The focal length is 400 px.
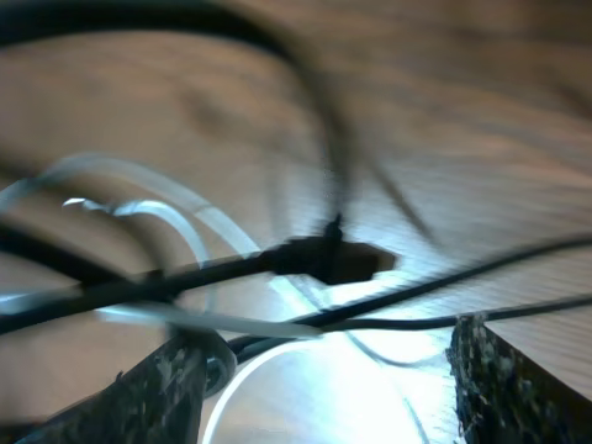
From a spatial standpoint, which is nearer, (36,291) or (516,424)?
(516,424)

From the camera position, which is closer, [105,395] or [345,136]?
[105,395]

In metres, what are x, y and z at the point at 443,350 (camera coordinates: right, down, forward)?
(0.074, 0.065, 0.197)

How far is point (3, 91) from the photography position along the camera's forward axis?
0.930 ft

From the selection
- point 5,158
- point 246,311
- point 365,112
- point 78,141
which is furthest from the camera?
point 5,158

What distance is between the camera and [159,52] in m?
0.22

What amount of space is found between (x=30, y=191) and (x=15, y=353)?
160 millimetres

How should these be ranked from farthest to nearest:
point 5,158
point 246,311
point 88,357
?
1. point 88,357
2. point 5,158
3. point 246,311

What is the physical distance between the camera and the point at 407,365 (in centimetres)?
20.8

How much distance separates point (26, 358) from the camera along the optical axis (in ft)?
1.17

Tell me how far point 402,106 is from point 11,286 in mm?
338

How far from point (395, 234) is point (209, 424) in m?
0.20

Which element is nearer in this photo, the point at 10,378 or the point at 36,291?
the point at 36,291

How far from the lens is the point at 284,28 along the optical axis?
7.50 inches

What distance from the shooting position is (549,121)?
6.07 inches

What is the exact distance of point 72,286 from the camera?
305mm

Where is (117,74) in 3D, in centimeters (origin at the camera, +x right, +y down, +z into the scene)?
(-10.3, -8.6, 23.8)

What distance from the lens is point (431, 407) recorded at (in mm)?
208

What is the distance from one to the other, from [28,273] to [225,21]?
0.831ft

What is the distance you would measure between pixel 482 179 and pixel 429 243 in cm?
3.8

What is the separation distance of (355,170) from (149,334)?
0.19 meters

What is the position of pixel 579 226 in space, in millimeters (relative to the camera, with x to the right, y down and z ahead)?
(118, 2, 159)

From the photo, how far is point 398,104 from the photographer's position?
0.18 metres
